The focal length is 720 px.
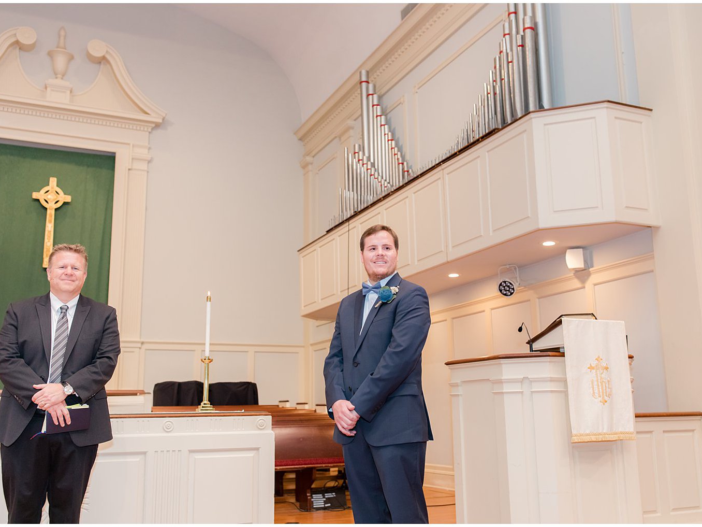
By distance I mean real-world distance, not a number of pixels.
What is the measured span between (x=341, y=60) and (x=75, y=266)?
7.44 m

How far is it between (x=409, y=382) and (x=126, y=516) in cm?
178

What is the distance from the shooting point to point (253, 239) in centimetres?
1060

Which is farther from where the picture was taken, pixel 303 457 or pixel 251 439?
pixel 303 457

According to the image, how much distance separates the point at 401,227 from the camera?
23.9 ft

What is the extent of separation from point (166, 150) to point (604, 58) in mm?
6462

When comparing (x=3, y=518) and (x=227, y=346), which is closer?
(x=3, y=518)

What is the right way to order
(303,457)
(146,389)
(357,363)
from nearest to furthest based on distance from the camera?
1. (357,363)
2. (303,457)
3. (146,389)

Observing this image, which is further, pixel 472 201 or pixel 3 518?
pixel 472 201

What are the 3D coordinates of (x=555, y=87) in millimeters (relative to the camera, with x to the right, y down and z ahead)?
(1812, -1562, 6317)

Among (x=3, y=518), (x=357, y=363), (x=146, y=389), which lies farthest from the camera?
(x=146, y=389)

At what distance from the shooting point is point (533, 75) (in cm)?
585

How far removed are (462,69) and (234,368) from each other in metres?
5.20

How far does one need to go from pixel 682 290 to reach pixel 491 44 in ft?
10.4

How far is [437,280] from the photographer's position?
23.9ft

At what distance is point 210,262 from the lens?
10.2m

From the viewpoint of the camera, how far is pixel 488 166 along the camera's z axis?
19.5 ft

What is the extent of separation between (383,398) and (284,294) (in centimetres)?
800

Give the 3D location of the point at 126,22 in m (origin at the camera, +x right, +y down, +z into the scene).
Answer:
(-3.23, -3.48, 10.39)

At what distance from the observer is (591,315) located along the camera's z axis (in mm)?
4405

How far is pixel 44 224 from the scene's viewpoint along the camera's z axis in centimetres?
948

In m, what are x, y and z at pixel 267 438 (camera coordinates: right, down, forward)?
(-0.46, 0.96, 3.96)

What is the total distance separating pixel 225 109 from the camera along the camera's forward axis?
10.8 m
